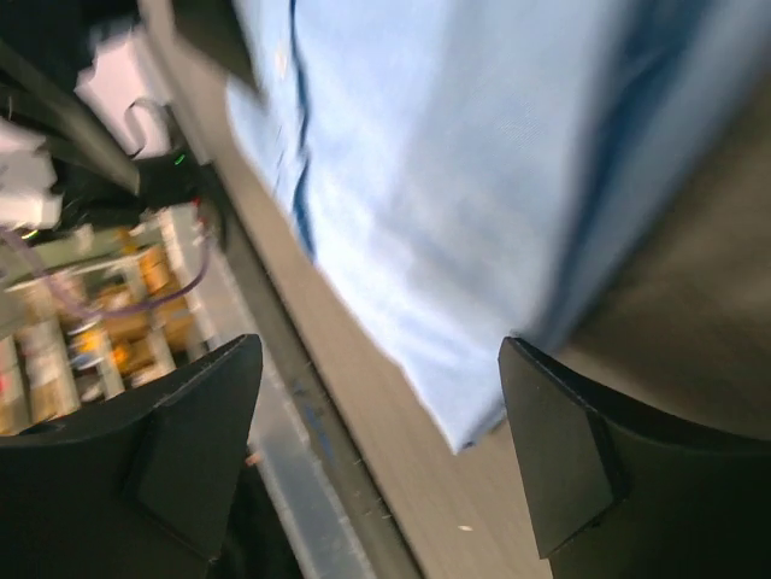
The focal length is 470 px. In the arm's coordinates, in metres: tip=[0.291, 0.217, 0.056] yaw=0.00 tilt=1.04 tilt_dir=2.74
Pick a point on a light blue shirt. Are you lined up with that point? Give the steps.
Light blue shirt: at (466, 159)
Spot straight below the gripper: (475, 309)
Gap right in the picture ≈ -0.009 m
Gap up in the picture ≈ 0.051 m
Picture right, in the arm's axes = (cos(yaw), sin(yaw)) = (cos(0.00), sin(0.00)) = (1.000, 0.000)
Picture up, in the arm's axes = (-sin(yaw), cos(yaw)) = (0.000, 1.000)
Move = gap right × picture right + gap up × picture up = -0.009 × (1.000, 0.000) + 0.051 × (0.000, 1.000) = (-0.009, 0.051) m
New position = tip + move = (0.291, 0.217) + (-0.009, 0.051) = (0.282, 0.268) m
Length of the move = √((-0.009)² + 0.051²) = 0.052 m
Lined up (within 0.02 m)? 0.052 ≥ 0.02, so no
